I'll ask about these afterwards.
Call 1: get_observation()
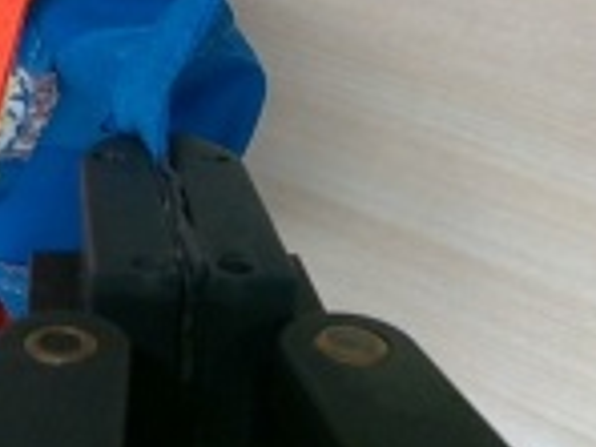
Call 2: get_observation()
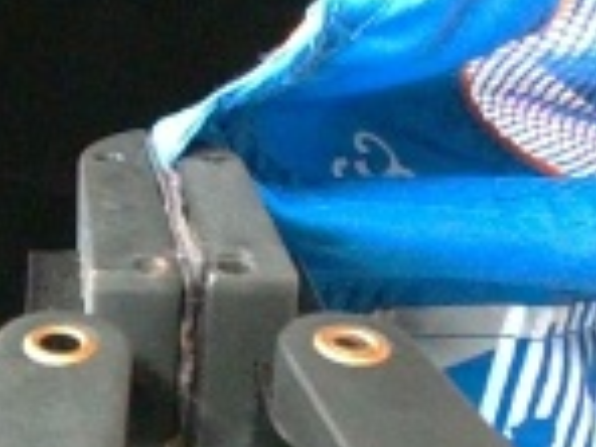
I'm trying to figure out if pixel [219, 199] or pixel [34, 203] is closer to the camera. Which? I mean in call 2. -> Pixel [219, 199].
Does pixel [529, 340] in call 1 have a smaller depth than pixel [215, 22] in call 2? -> Yes.
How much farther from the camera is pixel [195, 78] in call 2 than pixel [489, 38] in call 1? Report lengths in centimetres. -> 92.9 centimetres.
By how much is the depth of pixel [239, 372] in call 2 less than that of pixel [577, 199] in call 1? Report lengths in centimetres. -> 18.6 centimetres.
